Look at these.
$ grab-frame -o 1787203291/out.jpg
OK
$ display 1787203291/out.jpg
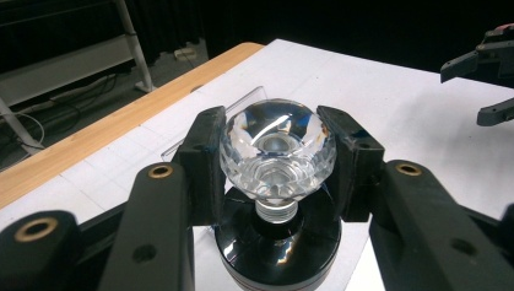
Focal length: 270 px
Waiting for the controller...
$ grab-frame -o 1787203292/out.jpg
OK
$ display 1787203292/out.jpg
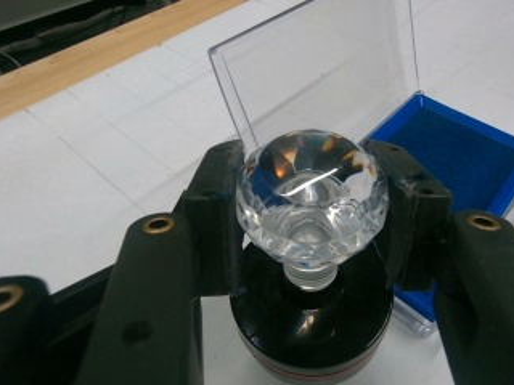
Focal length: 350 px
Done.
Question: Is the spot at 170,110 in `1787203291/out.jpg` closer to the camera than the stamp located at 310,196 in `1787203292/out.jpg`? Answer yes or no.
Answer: no

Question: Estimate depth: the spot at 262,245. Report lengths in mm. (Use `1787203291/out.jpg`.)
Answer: 105 millimetres

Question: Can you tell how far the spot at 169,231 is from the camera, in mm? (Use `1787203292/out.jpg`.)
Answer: 77 millimetres

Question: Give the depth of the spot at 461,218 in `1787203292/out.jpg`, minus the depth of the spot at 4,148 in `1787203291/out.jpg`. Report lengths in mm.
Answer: -1337 millimetres

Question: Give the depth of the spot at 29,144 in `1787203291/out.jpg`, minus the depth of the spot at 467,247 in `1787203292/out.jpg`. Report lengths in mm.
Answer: 1364 millimetres

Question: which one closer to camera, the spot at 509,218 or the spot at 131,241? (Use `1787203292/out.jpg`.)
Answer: the spot at 131,241

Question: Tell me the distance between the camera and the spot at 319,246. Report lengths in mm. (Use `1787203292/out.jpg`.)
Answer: 83 millimetres

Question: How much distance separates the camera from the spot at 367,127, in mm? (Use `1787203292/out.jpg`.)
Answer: 234 millimetres

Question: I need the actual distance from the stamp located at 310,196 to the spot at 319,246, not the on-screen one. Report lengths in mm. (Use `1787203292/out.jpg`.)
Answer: 12 millimetres

